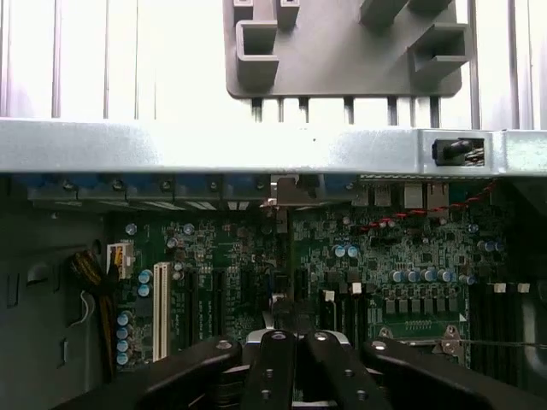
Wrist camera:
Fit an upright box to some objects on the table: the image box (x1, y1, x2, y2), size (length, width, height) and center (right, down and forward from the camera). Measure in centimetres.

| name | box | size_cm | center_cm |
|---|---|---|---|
| gray plastic fixture | [236, 20, 279, 91] | [3.5, 3.1, 4.5] | [-1.4, -11.4, 26.6] |
| gray plastic fixture | [408, 23, 469, 89] | [3.3, 3.2, 4.7] | [13.3, -12.2, 28.2] |

